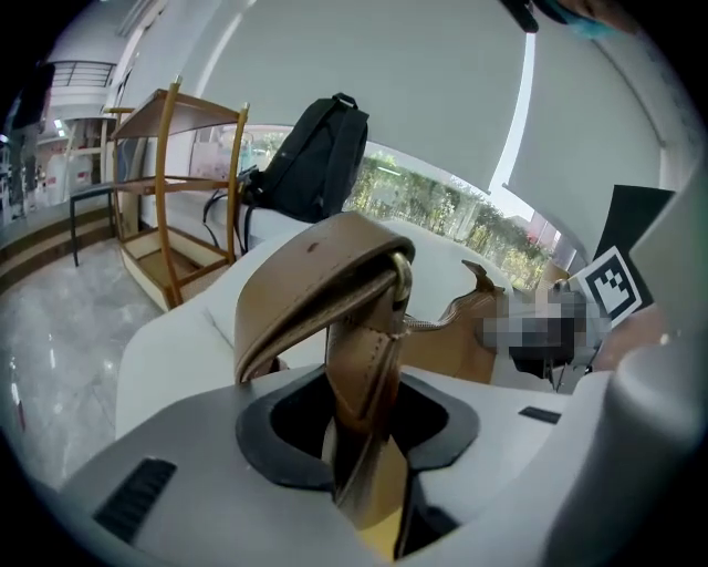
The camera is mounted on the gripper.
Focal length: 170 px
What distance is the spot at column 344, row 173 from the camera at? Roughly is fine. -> 49 centimetres
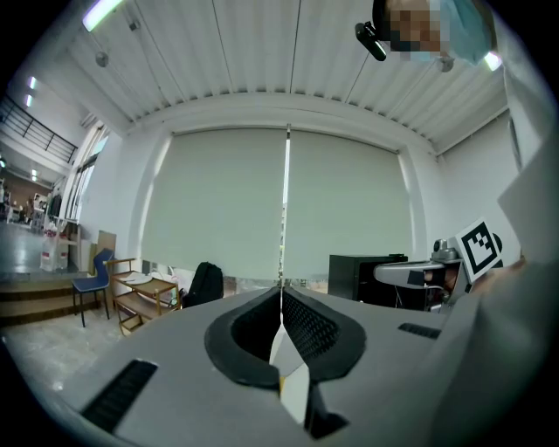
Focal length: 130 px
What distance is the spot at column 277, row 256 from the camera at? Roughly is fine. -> 123 centimetres
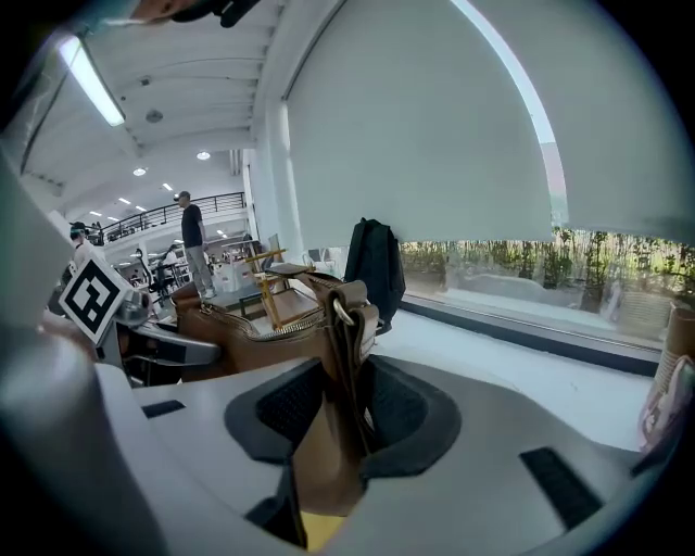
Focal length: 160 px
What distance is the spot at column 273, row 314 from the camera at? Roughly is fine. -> 71 centimetres
